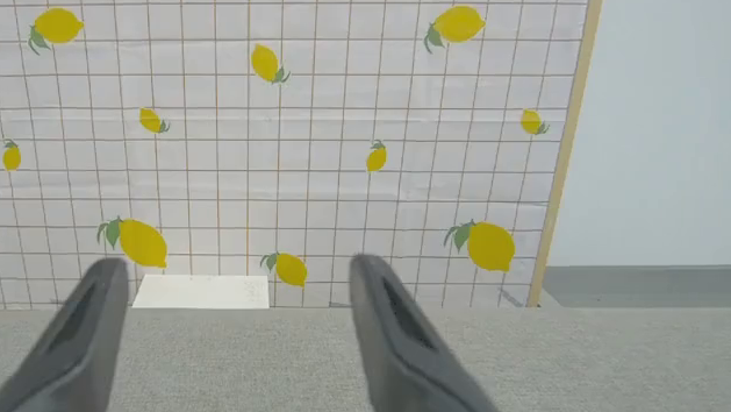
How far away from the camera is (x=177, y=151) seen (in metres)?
0.87

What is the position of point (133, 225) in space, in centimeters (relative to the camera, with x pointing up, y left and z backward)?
(-2.9, 38.7, -89.7)

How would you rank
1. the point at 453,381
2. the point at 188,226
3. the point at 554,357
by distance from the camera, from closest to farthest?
the point at 453,381, the point at 554,357, the point at 188,226

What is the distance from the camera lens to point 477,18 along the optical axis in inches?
35.45

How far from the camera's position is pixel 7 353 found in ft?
1.22

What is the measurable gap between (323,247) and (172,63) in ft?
1.28

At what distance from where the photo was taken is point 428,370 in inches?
3.41

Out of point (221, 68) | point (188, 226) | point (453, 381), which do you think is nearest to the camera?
point (453, 381)

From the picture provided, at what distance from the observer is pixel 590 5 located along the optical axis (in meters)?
0.93

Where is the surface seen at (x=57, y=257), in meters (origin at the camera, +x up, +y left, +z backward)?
(-0.087, 0.529, -0.890)

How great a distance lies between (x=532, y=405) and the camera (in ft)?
1.23

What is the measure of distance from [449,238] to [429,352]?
3.050ft

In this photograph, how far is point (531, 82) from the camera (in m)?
0.95

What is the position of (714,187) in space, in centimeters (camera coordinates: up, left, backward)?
(3.2, -65.6, -128.7)

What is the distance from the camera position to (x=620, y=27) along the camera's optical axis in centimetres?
113.7

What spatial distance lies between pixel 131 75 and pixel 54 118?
145 mm

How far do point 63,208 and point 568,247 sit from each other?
3.230 ft

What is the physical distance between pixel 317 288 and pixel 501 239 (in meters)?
0.31

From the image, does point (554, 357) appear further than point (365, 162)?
No

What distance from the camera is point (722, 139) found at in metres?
1.25

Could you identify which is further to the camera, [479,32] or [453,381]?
[479,32]

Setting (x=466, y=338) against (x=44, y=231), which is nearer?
(x=466, y=338)

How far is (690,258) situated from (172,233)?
1056 mm
